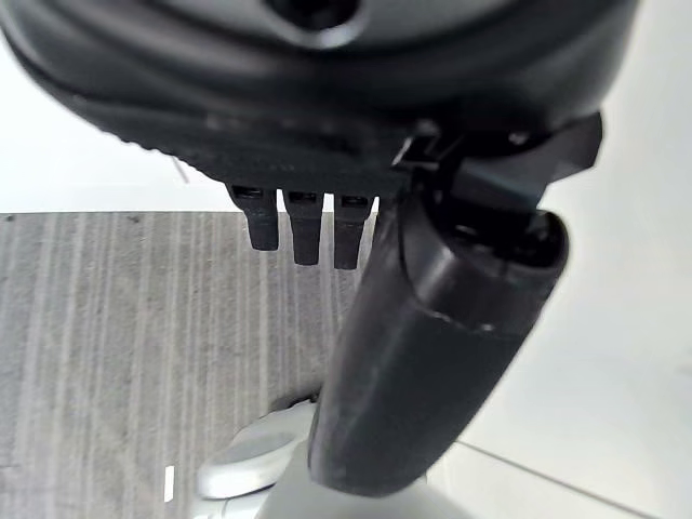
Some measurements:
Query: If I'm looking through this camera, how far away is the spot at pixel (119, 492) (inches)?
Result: 19.9 inches.
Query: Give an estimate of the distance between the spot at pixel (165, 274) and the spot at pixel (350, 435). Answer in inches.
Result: 24.9 inches.
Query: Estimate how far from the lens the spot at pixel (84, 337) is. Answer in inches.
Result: 21.7 inches.
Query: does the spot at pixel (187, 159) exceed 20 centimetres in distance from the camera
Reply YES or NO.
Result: NO.
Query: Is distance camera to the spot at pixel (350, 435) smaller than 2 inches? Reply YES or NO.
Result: NO.
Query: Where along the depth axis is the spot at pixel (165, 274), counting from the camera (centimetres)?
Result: 59.9 centimetres.
